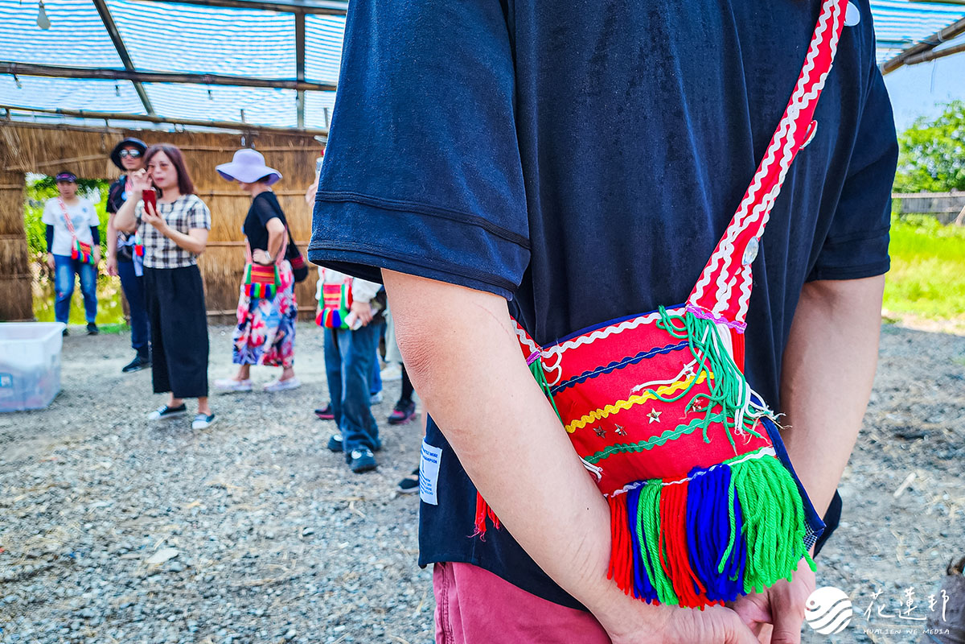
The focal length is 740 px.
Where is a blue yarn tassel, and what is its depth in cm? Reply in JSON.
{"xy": [714, 533], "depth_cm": 60.7}
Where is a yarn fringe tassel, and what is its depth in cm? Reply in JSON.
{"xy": [708, 533], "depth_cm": 60.8}
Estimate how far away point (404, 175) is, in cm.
52.9
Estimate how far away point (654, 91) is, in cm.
61.8
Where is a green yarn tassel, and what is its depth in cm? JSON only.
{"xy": [716, 376], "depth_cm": 63.6}
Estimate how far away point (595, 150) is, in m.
0.619
